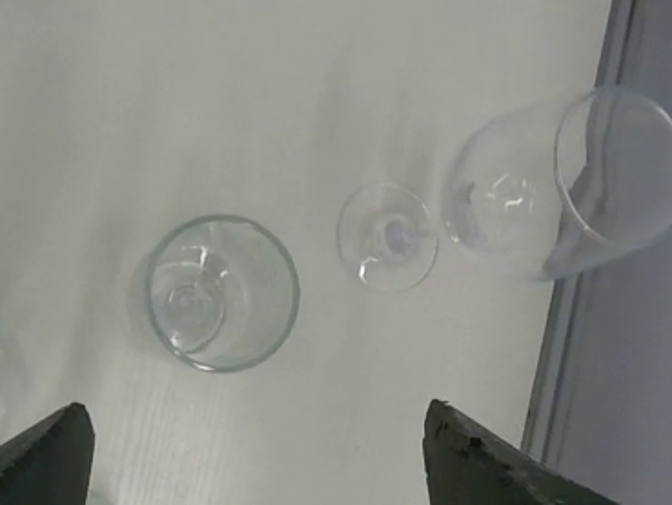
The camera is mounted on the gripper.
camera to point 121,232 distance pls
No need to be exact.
Approx. 39 cm
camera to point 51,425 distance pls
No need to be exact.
Approx. 12 cm
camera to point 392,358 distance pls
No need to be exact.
Approx. 45 cm
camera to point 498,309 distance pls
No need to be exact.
Approx. 49 cm
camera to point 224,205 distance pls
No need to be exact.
Approx. 42 cm
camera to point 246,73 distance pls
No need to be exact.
Approx. 44 cm
